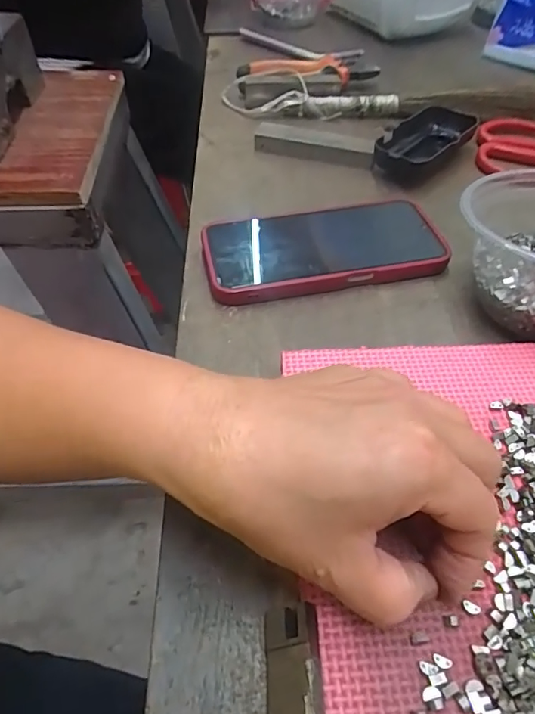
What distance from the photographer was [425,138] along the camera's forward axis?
46.1 cm

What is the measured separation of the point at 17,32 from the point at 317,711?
0.692 m

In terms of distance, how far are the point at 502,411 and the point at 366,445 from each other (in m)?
0.128

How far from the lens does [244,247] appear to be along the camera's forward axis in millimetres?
346

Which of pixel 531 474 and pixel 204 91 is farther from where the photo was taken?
pixel 204 91

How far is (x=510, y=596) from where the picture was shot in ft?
0.641

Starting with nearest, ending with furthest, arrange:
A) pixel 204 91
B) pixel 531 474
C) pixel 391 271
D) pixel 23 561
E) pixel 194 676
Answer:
pixel 194 676 < pixel 531 474 < pixel 391 271 < pixel 204 91 < pixel 23 561

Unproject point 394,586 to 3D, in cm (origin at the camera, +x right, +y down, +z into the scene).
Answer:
(4.4, 8.0, 17.2)

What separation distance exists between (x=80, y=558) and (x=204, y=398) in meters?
0.865

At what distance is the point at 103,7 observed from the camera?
34.20 inches

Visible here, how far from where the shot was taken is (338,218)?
373mm

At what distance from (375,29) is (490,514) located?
26.78 inches

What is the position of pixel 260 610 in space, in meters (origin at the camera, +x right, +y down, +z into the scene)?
(-0.003, 0.107, 0.209)

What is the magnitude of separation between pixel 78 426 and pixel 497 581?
177mm

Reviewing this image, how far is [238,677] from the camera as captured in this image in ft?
0.634

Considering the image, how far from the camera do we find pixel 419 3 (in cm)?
59.9

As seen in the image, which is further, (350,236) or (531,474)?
(350,236)

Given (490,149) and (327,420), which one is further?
(490,149)

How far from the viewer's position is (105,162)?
0.570 m

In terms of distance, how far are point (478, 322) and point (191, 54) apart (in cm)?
104.0

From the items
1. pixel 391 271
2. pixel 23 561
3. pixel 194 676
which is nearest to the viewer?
pixel 194 676

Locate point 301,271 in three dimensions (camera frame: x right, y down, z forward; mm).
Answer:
(22, -57, 330)

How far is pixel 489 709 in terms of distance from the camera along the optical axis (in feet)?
0.567
